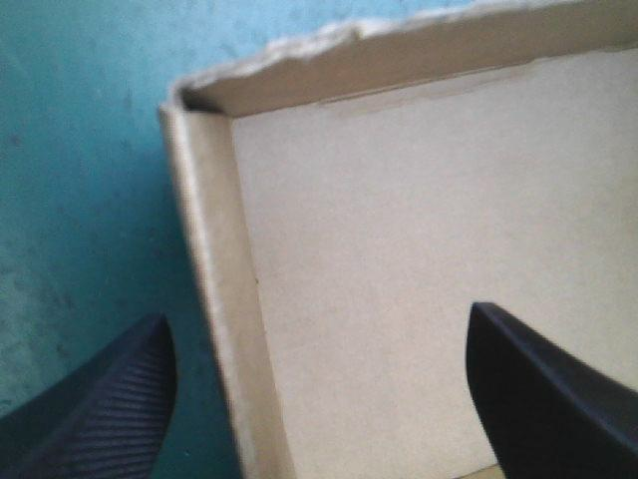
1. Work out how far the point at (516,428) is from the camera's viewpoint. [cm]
The distance from the camera to the point at (516,428) is 9.5 cm.
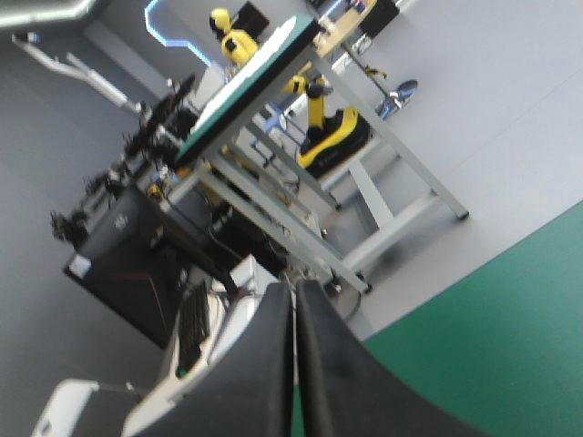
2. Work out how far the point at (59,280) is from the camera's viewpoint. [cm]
The distance from the camera to the point at (59,280) is 270.0 cm.
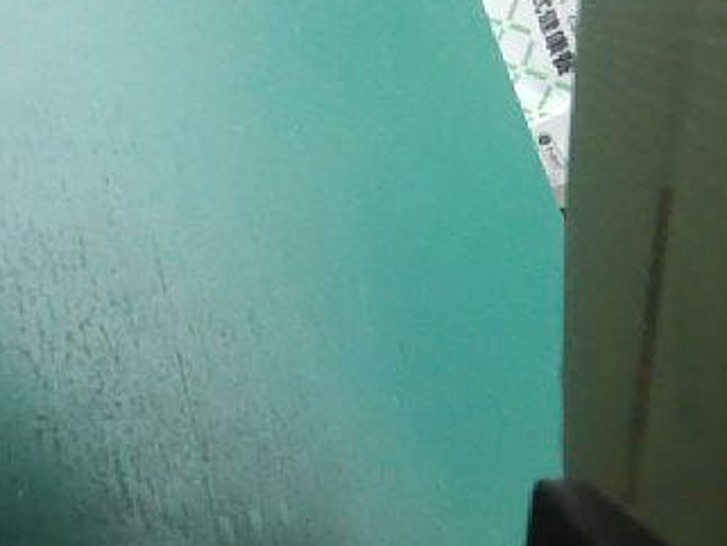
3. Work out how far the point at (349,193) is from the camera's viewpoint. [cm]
The distance from the camera to the point at (349,193) is 70.7 cm.
